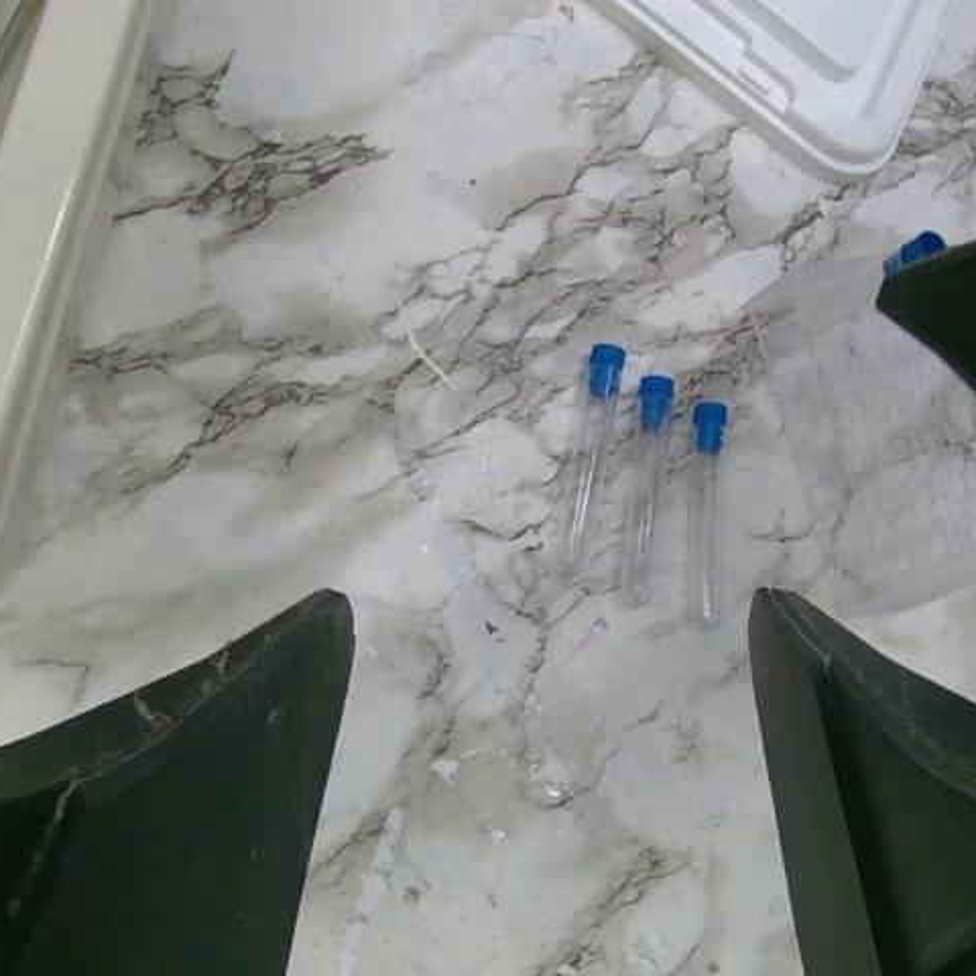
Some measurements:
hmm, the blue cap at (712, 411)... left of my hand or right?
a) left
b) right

b

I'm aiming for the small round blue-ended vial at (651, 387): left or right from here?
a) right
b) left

a

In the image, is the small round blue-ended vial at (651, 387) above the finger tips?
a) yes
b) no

a

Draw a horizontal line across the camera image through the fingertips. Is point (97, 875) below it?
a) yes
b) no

a

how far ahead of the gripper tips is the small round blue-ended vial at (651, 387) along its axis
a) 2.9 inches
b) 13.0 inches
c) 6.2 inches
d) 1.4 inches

c

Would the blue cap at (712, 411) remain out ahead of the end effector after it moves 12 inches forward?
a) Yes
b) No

b

